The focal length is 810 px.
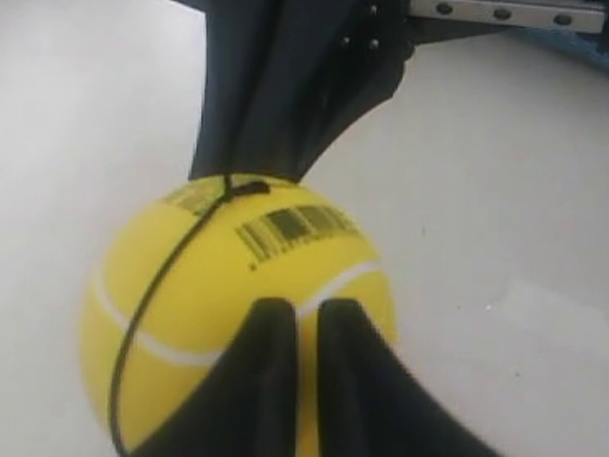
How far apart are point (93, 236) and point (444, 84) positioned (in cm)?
27.0

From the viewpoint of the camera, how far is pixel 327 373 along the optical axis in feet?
0.300

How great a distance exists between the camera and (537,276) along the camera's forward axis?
422 millimetres

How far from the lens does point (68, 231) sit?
0.440 metres

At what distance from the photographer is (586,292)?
413 millimetres

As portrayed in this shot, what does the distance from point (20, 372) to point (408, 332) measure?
17.7 centimetres

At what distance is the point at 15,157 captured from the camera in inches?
19.36

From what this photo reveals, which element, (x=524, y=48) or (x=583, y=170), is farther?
(x=524, y=48)

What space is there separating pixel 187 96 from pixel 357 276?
43.3cm

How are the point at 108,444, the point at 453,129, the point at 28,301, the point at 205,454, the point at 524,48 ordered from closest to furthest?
the point at 205,454
the point at 108,444
the point at 28,301
the point at 453,129
the point at 524,48

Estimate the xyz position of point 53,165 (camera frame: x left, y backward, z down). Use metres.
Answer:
(0.150, -0.487, -0.038)

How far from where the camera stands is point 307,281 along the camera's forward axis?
134 millimetres

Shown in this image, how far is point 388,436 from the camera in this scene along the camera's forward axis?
2.97 inches

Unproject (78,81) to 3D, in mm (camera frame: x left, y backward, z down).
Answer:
(157, -561, -102)

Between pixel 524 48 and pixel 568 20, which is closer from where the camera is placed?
pixel 568 20

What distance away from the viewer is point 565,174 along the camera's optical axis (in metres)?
0.488

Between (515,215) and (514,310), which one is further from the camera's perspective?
(515,215)

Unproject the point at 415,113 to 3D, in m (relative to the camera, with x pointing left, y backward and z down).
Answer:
(-0.074, -0.539, -0.077)

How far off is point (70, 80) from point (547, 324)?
0.358 metres

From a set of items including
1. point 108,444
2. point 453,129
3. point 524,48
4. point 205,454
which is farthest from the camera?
point 524,48

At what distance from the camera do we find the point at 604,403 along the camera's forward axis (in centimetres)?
36.2

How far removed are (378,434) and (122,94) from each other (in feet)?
1.650

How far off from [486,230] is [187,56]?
0.269 metres
